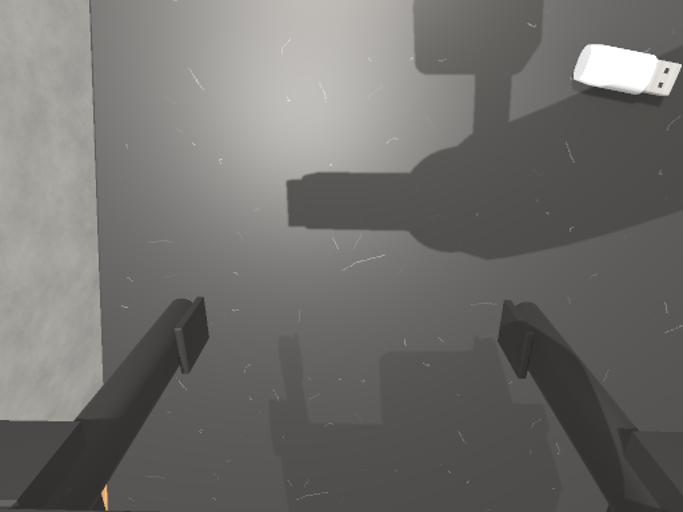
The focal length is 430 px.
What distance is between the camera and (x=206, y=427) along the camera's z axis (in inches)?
11.70

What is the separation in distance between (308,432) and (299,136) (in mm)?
194

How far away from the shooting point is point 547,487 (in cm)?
29.8

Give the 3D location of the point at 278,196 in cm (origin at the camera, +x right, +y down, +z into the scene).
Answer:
(-3.4, -3.2, 23.3)

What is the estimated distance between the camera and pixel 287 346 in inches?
10.56

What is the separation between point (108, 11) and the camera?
0.205 m

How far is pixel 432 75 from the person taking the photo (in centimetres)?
20.6

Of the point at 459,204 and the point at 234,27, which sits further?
the point at 459,204

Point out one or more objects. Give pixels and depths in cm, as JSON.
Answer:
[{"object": "plug", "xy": [624, 71], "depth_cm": 18.9}]

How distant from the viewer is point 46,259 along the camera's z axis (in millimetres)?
606

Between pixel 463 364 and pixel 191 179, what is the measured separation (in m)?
0.191

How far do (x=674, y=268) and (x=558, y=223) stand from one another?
7.0 cm

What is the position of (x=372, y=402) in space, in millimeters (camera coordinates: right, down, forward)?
(20, 94, 280)

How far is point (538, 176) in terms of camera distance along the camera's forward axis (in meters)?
0.220

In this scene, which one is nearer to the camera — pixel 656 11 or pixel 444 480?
pixel 656 11

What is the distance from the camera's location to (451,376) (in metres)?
0.269

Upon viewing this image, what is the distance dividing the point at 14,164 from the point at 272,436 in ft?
1.537

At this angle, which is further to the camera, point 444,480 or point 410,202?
point 444,480
